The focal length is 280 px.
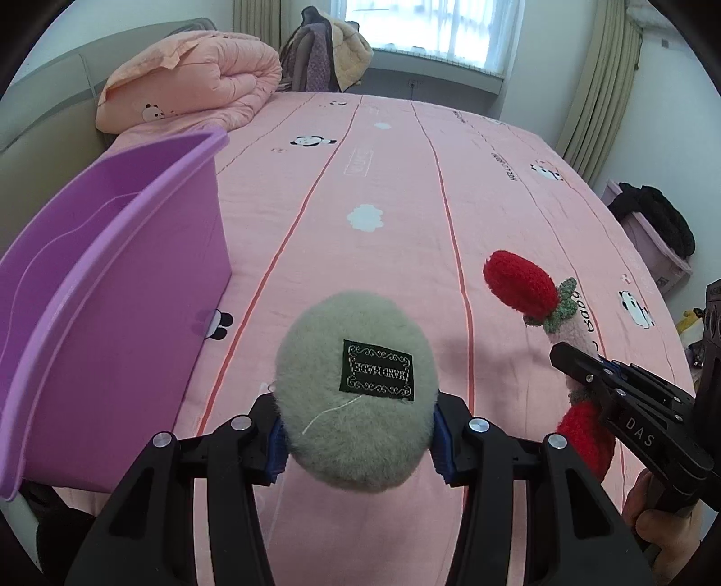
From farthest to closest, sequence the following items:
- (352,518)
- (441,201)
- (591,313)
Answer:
1. (441,201)
2. (591,313)
3. (352,518)

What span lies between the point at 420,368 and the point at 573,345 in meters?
0.14

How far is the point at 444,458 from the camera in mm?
69

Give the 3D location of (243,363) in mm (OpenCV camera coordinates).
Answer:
(-118, 62, 252)

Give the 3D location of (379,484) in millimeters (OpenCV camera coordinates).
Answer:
(6, 57, 73)

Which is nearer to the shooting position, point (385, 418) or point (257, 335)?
point (385, 418)

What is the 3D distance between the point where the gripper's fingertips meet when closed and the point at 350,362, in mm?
53

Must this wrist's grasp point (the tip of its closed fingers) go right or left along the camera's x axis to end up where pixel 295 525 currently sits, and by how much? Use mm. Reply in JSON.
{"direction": "left", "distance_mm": 52}

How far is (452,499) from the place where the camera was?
0.601ft

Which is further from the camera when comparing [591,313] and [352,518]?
[591,313]

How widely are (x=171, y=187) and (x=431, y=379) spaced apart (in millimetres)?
193

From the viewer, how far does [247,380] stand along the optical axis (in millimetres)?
241

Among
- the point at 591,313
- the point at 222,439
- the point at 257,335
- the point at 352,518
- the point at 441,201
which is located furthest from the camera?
the point at 441,201

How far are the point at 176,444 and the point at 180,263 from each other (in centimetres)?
18.4

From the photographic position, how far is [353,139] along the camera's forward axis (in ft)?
2.17

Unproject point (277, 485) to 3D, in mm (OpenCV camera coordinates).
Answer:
(-69, 152, 183)

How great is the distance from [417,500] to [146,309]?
26.0 centimetres

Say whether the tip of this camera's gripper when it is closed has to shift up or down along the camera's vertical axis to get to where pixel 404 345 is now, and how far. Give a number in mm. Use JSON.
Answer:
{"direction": "up", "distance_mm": 20}

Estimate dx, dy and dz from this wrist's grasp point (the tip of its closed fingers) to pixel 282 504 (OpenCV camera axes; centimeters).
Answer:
(-6.4, 13.1, 4.3)

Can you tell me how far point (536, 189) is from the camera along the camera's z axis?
22.95 inches

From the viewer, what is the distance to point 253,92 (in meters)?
0.82

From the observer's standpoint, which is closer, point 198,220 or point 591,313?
point 198,220

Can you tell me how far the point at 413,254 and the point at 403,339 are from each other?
0.30 meters

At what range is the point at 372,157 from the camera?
581mm

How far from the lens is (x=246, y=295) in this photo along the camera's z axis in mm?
305

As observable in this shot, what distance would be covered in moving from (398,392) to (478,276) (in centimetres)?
31.8

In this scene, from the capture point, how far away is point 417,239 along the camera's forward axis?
396mm
